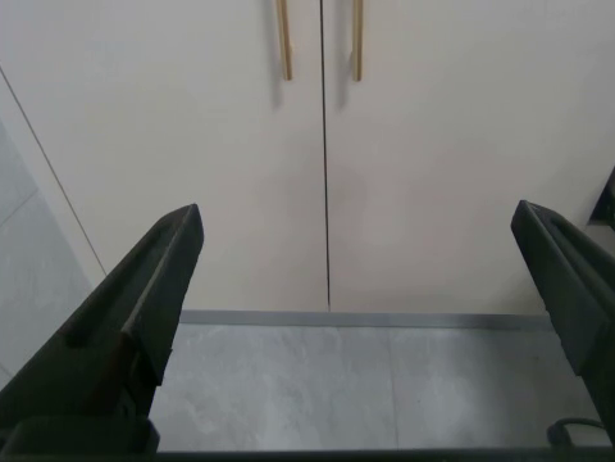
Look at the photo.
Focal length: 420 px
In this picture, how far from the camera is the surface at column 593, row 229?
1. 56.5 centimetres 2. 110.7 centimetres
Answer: 1
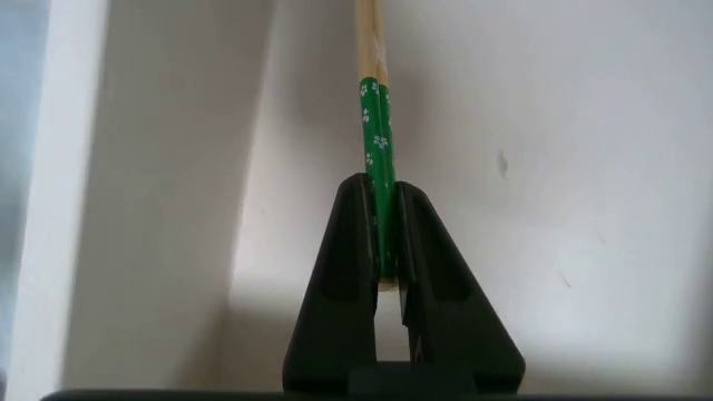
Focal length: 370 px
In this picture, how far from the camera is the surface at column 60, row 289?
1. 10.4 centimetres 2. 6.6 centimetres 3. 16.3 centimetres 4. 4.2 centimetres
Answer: 3
